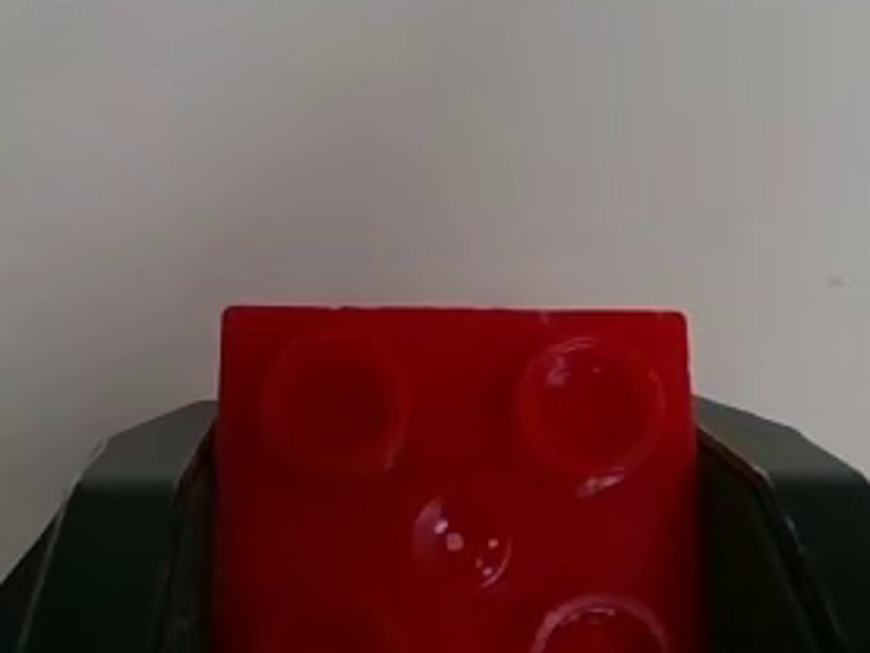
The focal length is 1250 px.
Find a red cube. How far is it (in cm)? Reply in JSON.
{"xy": [452, 550], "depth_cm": 7.9}
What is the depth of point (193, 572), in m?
0.07
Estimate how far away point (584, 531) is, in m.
0.08
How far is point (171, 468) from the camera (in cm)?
7.8
